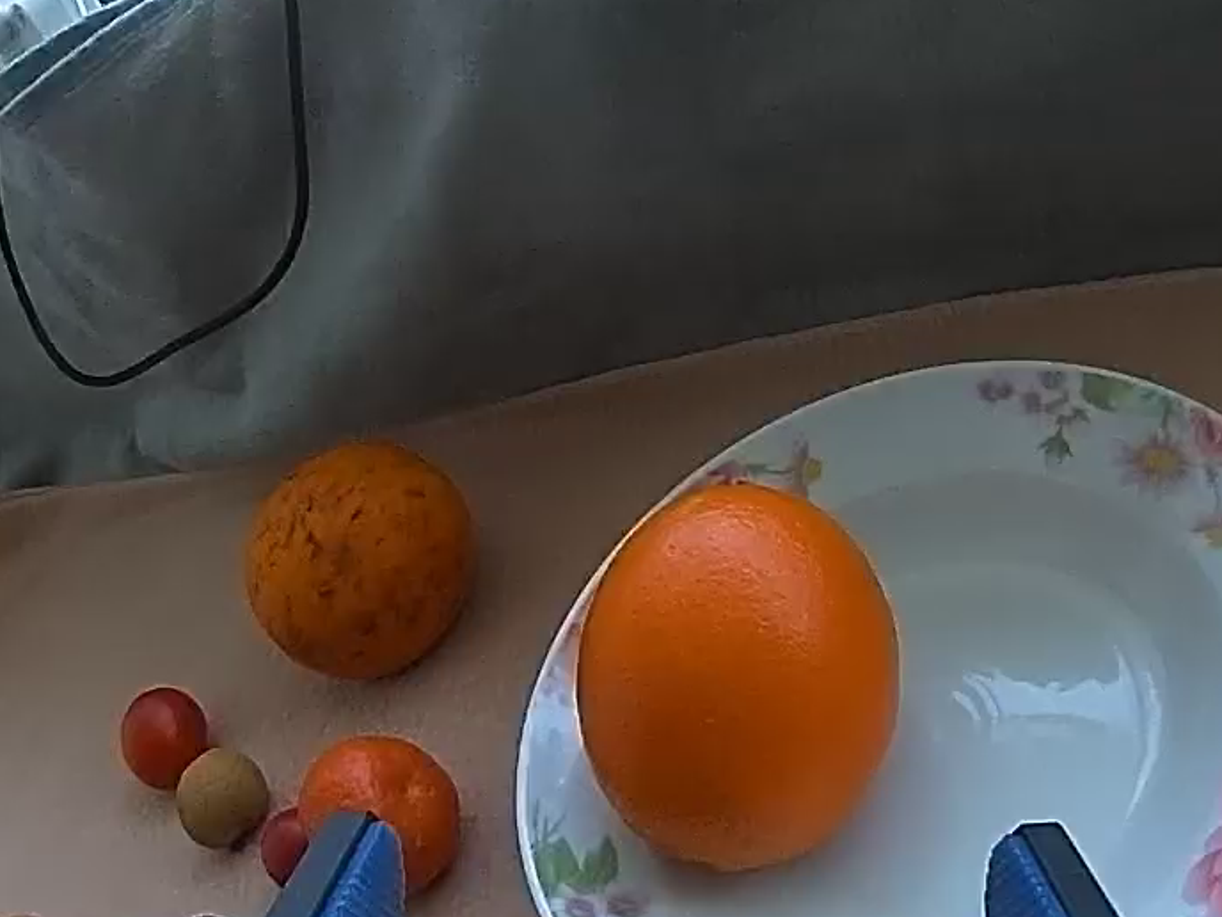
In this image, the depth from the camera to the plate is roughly 22.6 cm.
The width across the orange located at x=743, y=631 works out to 6.3 cm.
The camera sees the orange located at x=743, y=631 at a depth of 20.2 cm.
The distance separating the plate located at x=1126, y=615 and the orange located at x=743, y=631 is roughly 8.9 cm.
